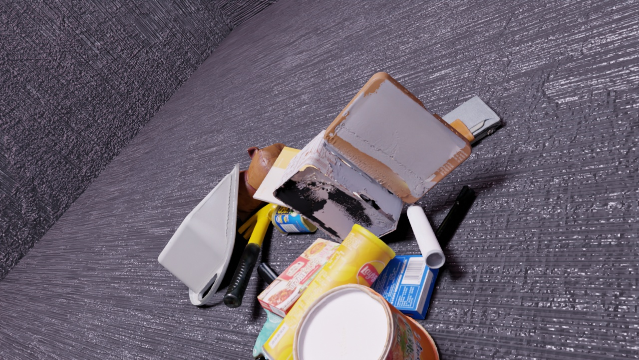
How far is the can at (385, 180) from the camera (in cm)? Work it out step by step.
Edge pixels: (353, 157), (415, 202)
True span ≈ 13.3 cm
Span in the image = √((415 − 353)² + (202 − 157)²) = 77 px
Focal length ≈ 460 px
Depth = focal length × true span ÷ span in the image = 460 × 13.3 ÷ 77 = 79.5 cm
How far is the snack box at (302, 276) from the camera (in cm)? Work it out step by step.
Edge pixels: (323, 238), (268, 310)
True span ≈ 14.6 cm
Span in the image = √((323 − 268)² + (310 − 238)²) = 91 px
Depth = focal length × true span ÷ span in the image = 460 × 14.6 ÷ 91 = 73.8 cm
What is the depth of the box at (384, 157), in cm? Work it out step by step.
Edge pixels: (426, 107), (313, 223)
True span ≈ 24.1 cm
Span in the image = √((426 − 313)² + (223 − 107)²) = 162 px
Depth = focal length × true span ÷ span in the image = 460 × 24.1 ÷ 162 = 68.4 cm
